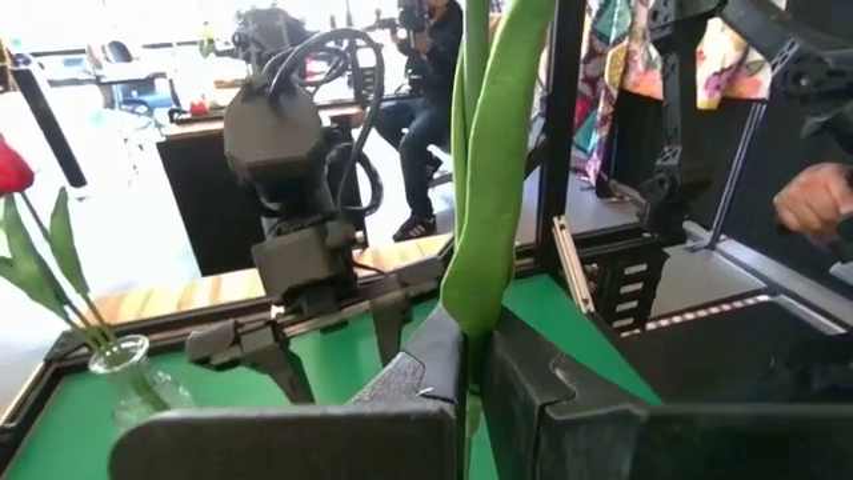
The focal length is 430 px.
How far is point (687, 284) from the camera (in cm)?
203.7
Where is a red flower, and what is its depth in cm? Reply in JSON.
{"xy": [16, 172], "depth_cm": 36.7}
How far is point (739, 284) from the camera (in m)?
2.013
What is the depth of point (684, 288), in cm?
201.8
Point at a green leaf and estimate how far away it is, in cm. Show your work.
Location: (63, 248)
Edge pixels: (55, 202), (74, 289)
Size in the image = √((74 - 55)² + (289 - 202)²) = 89 px
Real size ≈ 8.2 cm
Distance = focal length × real size / size in the image = 430 × 8.2 / 89 = 39.6 cm
